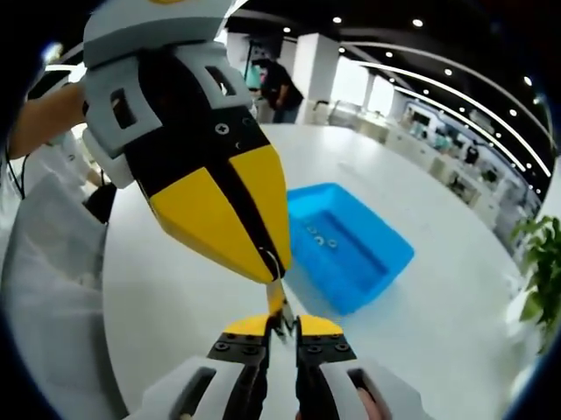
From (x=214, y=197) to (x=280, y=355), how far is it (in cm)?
16.4

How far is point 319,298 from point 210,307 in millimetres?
122

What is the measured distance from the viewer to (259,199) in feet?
0.234

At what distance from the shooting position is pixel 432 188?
1.812 ft

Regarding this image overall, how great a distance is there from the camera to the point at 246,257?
2.64 inches

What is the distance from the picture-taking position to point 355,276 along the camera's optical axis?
0.227 meters

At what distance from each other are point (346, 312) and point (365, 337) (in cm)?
4.0

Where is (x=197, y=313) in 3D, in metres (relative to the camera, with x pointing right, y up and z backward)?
(-0.089, -0.094, -0.167)

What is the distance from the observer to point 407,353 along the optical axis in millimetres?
147

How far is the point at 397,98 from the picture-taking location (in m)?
3.296

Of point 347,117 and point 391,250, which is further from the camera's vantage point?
point 347,117

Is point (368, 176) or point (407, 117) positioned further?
point (407, 117)

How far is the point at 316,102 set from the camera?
9.230 feet

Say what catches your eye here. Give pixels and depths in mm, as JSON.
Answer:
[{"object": "tweezers", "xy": [276, 302], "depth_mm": 87}, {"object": "shallow blue rectangular container", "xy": [378, 256], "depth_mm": 244}, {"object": "white table", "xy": [166, 288], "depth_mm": 180}]

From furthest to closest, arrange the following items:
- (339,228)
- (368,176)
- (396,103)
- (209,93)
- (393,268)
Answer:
(396,103) → (368,176) → (339,228) → (393,268) → (209,93)

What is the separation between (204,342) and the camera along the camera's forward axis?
0.478 feet

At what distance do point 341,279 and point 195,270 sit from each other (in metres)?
0.167

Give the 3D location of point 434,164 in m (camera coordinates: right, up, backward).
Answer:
(1.777, 0.695, -1.556)
